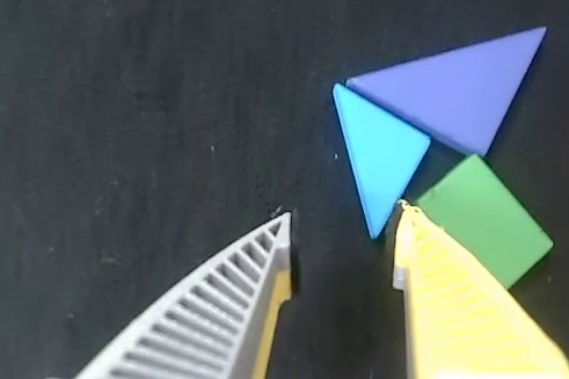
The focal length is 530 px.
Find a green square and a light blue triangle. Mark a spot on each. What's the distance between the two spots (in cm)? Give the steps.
Green square: pixel (486, 220), depth ≈ 15.3 cm
Light blue triangle: pixel (378, 150), depth ≈ 16.0 cm
Difference in the image plane ≈ 3.7 cm
Depth difference = 16.0 - 15.3 = 0.7 cm
Straight-line distance = √(difference in the image plane² + depth difference²) = √(3.7² + 0.7²) = 3.8 cm
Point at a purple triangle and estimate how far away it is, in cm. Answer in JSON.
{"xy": [454, 94], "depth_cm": 16.2}
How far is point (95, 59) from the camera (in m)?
0.17
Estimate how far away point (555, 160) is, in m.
0.17
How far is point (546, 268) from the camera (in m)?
0.16
